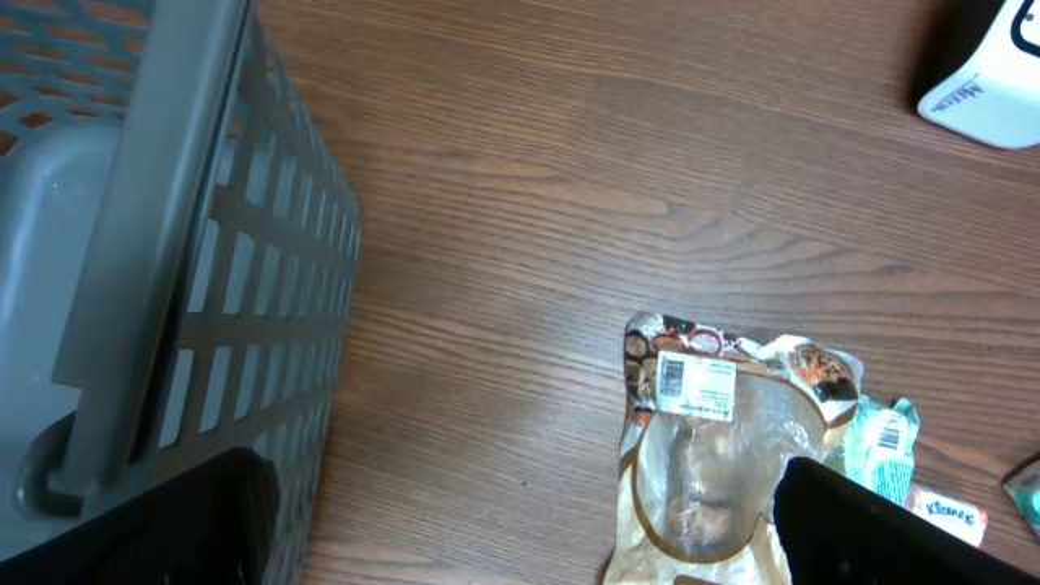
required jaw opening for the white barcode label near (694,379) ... 47 millimetres
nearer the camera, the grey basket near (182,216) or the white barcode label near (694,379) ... the grey basket
